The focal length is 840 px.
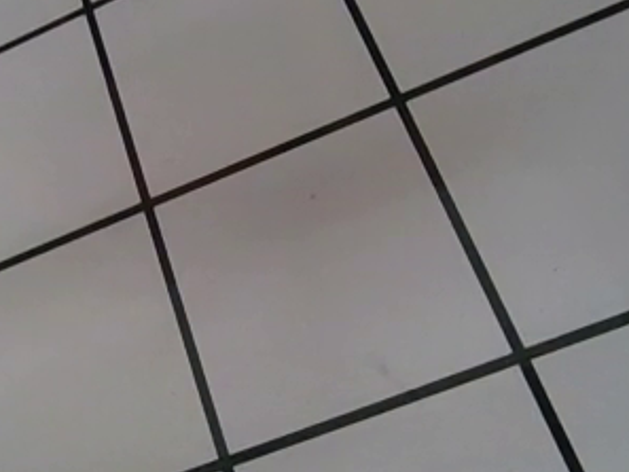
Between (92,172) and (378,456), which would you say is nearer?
(378,456)

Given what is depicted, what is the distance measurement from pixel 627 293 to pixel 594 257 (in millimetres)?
15

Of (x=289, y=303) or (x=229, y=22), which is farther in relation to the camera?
(x=229, y=22)

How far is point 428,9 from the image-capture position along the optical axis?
1.054ft

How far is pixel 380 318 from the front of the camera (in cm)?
28.4

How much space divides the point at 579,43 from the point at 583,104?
0.079 ft

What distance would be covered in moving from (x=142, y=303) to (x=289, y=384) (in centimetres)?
6.1

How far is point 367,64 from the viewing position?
317mm

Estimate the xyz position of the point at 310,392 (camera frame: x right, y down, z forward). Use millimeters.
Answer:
(-2, 52, 279)

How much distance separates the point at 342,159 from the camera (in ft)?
1.003

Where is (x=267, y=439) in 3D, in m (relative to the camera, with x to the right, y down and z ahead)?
(-0.016, 0.067, 0.276)

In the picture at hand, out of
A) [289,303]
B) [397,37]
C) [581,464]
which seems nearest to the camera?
[581,464]

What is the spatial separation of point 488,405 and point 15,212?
0.621 feet

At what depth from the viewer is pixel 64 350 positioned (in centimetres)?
29.7

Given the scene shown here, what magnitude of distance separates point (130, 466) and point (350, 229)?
111mm

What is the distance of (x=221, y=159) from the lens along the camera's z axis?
0.314 metres

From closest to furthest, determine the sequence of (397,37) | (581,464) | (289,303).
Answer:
(581,464), (289,303), (397,37)

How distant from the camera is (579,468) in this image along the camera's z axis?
0.259m

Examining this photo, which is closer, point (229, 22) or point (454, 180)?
point (454, 180)

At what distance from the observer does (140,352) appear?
0.293m

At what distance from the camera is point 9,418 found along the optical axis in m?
0.292

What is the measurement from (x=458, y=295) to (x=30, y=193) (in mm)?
168

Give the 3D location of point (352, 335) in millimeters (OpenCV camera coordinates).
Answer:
(12, 33, 283)
